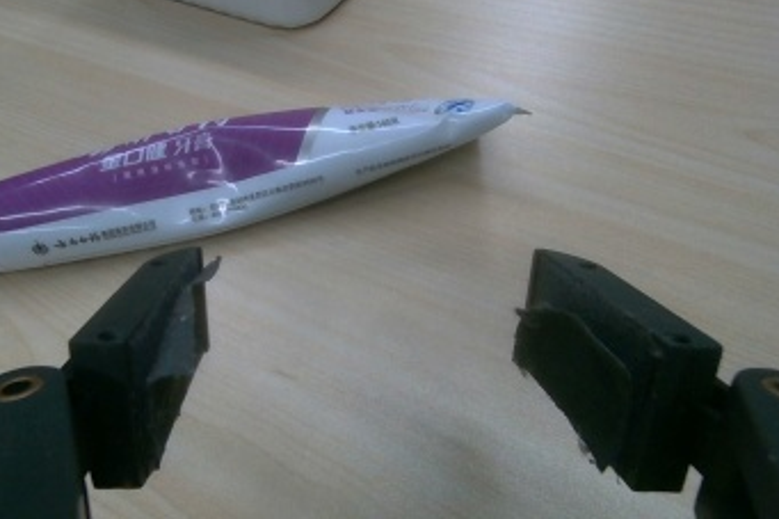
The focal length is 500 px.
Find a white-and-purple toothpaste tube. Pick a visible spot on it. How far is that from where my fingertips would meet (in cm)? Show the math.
Where the fingertips would meet: pixel (358, 273), depth ~ 11.2 cm
White-and-purple toothpaste tube: pixel (183, 184), depth ~ 16.1 cm
Ahead = object depth - fingertip depth = 16.1 - 11.2 = 4.9 cm
Right of the fingertips ~ -5.3 cm
Down from the fingertips ~ -2.6 cm
Total distance = sqrt(ahead**2 + right**2 + down**2) = sqrt(4.9**2 + (-5.3)**2 + (-2.6)**2) = 7.7 cm
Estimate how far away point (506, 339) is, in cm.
14.6
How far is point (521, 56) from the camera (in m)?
0.222
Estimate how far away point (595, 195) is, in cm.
17.4
